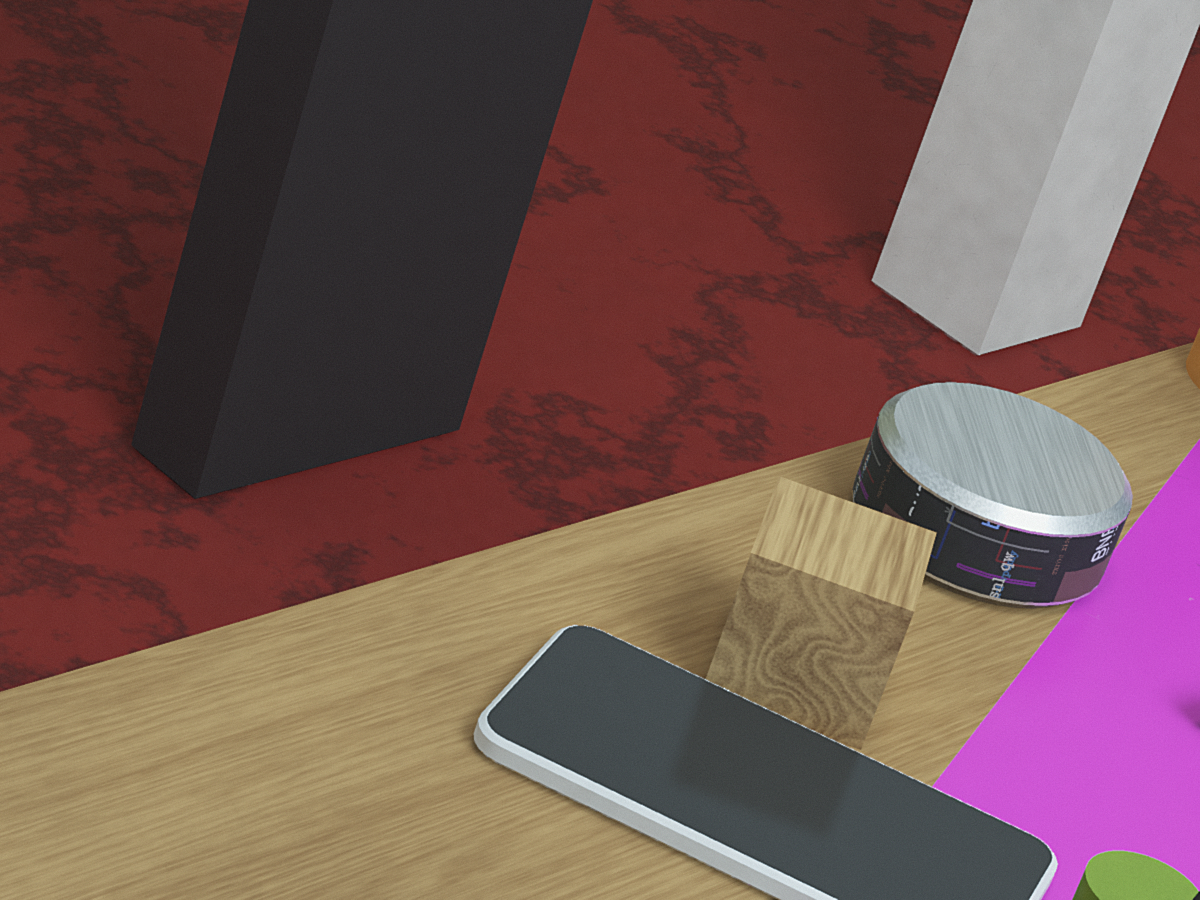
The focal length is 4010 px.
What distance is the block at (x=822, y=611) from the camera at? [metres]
1.15 metres.
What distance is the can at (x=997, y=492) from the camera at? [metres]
1.25 metres.
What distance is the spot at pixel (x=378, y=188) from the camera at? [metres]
2.48 metres.
